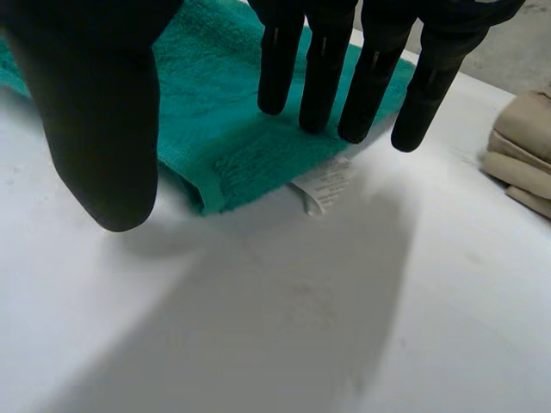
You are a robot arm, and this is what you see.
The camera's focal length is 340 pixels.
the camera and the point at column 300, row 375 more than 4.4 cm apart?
Yes.
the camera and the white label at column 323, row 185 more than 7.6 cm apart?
Yes.
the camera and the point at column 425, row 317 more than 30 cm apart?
No.
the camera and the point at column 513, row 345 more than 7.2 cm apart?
Yes.
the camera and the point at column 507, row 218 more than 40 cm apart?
No.
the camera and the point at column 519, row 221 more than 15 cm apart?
Yes.
